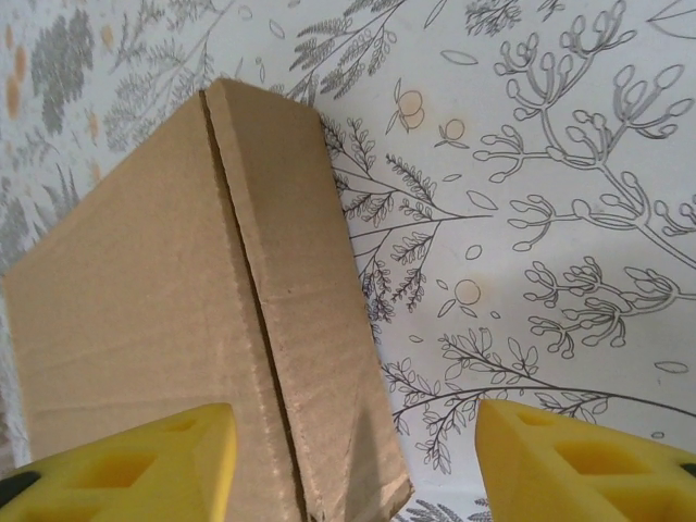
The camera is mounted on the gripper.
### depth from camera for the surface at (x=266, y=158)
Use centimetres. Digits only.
14.1

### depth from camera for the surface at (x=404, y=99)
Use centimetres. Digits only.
15.2

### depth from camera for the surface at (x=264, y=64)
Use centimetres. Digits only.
19.4

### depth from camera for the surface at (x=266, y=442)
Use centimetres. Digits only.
13.0

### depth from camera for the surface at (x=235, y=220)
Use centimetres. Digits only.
13.7

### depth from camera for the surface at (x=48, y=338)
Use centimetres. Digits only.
25.3

